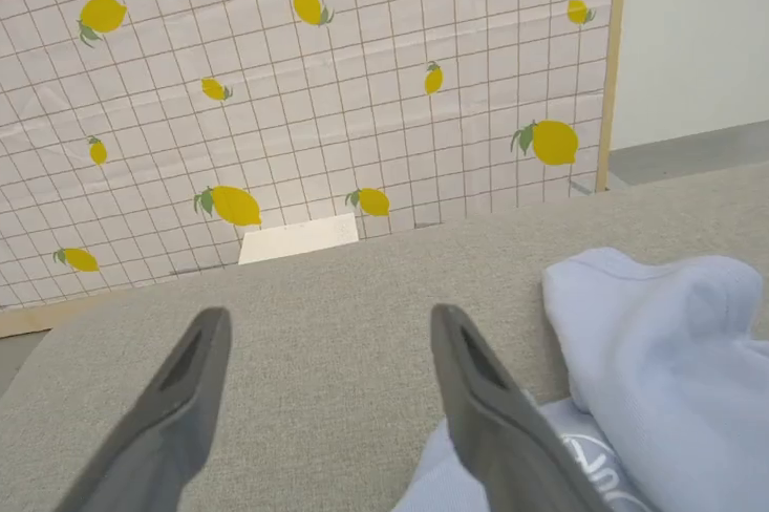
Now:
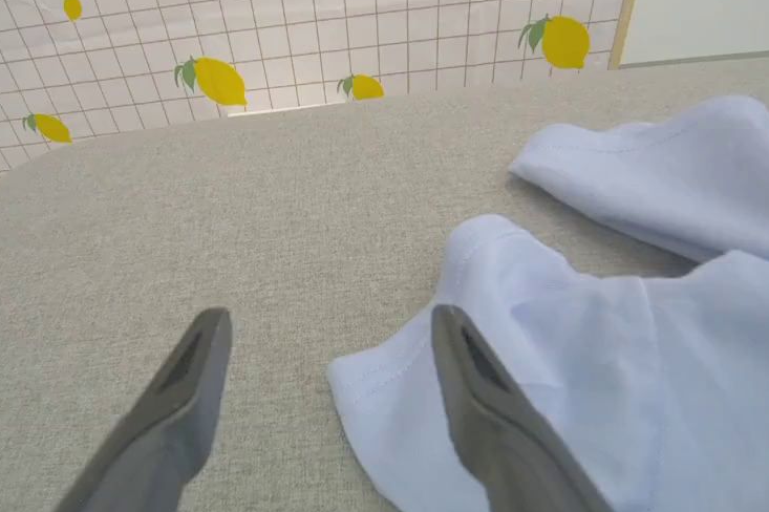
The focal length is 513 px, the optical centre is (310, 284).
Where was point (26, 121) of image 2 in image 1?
[56, 255]
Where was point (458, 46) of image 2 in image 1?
[455, 155]
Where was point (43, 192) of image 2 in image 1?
[92, 358]
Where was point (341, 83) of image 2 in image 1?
[348, 197]
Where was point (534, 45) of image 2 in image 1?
[525, 147]
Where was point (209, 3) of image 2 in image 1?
[222, 140]
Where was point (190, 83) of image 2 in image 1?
[208, 209]
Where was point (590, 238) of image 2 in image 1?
hidden
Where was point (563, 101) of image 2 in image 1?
[566, 237]
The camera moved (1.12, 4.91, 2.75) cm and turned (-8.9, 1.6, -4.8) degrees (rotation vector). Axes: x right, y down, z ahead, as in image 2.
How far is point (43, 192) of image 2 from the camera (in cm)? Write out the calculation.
Same point in image 1: (92, 358)
Lens distortion: small
Corrected for the turn = (92, 358) rotated by (8.9, -1.6, 4.8) degrees = (74, 259)
Shift in y = 259 - 192 = 67 px
Pixels from centre = 259 - 284 = -25 px
Depth = (focal length * move down - pixels from centre * move ahead) / shift = (513 * 4.91 - (-25) * 2.75) / 67 = (2518.83 - (-68.75)) / 67 = 2587.58 / 67 = 38.6 cm
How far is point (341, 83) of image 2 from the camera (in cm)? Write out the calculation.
Same point in image 1: (348, 197)
Lens distortion: small
Corrected for the turn = (348, 197) rotated by (8.9, -1.6, 4.8) degrees = (346, 116)
Shift in y = 116 - 83 = 33 px
Pixels from centre = 116 - 284 = -168 px
Depth = (focal length * move down - pixels from centre * move ahead) / shift = (513 * 4.91 - (-168) * 2.75) / 33 = (2518.83 - (-462)) / 33 = 2980.83 / 33 = 90.3 cm
